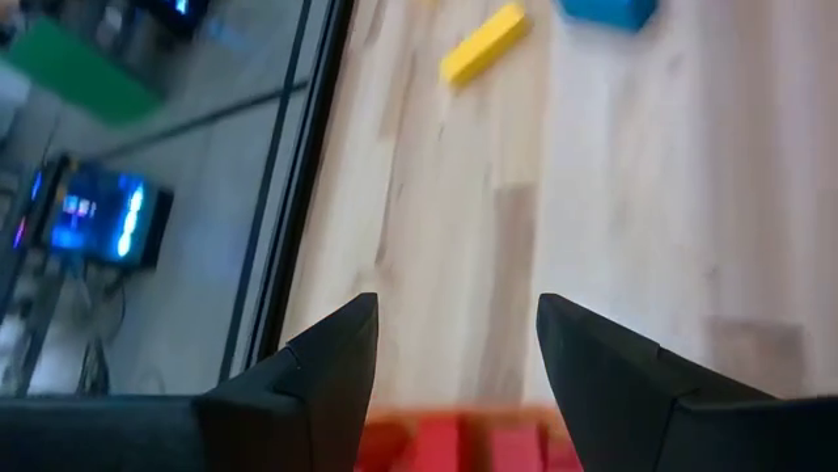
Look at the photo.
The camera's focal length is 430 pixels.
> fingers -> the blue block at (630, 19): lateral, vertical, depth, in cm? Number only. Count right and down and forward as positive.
[12.3, -9.7, 20.6]
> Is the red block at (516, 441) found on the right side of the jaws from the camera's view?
yes
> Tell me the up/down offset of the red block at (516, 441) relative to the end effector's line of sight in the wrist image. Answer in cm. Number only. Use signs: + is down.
12.4
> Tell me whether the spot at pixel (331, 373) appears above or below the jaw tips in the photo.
below
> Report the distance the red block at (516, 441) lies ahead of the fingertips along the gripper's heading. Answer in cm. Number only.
8.1
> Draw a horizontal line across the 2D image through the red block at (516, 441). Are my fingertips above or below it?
above
